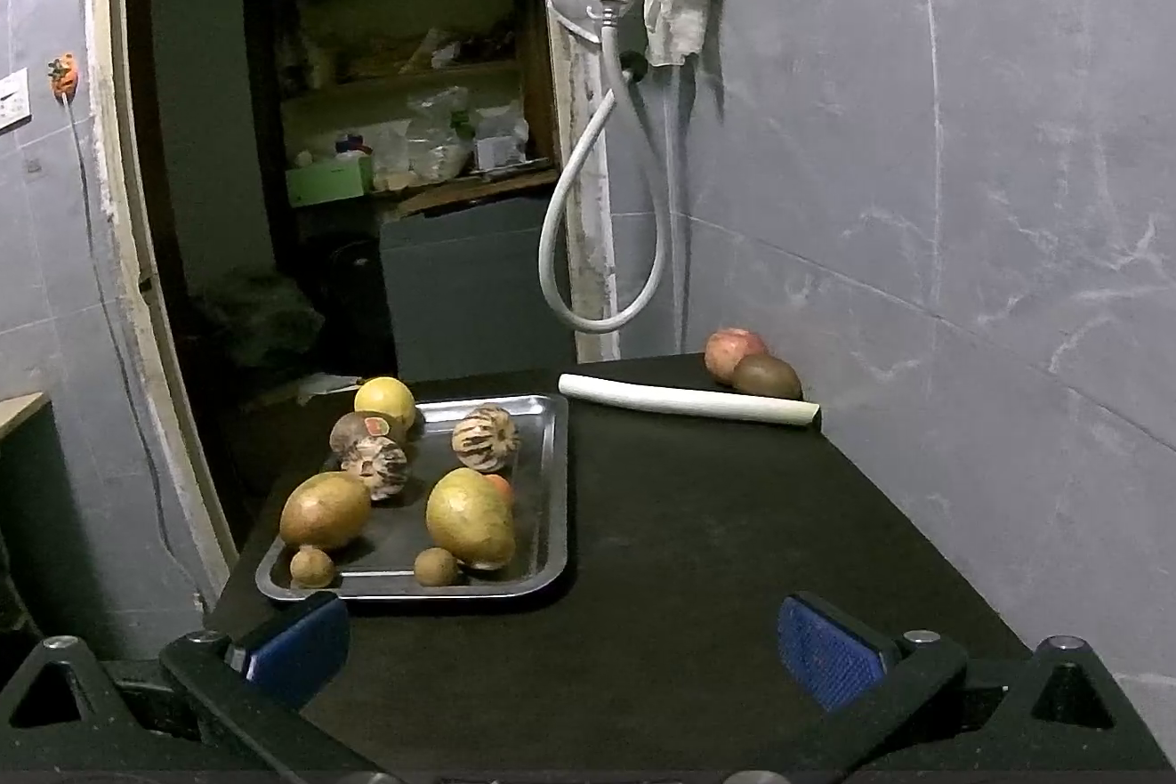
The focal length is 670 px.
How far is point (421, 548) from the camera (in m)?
0.447
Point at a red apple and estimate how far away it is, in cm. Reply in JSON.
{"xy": [734, 350], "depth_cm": 63.8}
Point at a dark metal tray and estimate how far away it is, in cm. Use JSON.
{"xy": [546, 472], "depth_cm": 52.3}
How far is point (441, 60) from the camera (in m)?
1.903
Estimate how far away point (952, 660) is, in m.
0.078
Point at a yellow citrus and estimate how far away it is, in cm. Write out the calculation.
Position in the image: (384, 398)
Edge pixels: (362, 385), (416, 422)
Size in pixels = √((416 - 362)² + (422 - 385)²) = 65 px
True size ≈ 6.2 cm
Distance = focal length · true size / size in pixels = 670 · 6.2 / 65 = 63.9 cm
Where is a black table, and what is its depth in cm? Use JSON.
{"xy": [690, 536], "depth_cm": 43.7}
